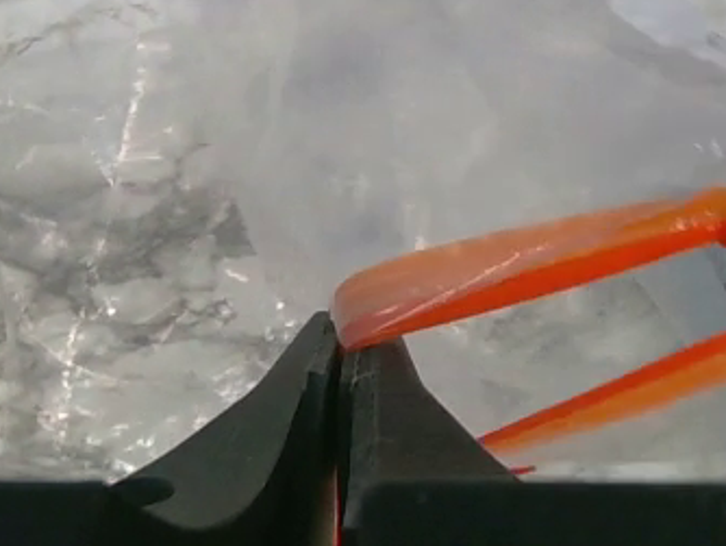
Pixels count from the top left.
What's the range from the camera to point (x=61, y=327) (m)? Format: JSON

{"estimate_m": 0.409}

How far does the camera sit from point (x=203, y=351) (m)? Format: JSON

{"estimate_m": 0.425}

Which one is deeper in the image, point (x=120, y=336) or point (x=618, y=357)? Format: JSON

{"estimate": "point (x=618, y=357)"}

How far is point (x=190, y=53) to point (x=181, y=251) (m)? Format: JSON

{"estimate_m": 0.105}

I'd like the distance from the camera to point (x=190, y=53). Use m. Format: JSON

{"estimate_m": 0.444}

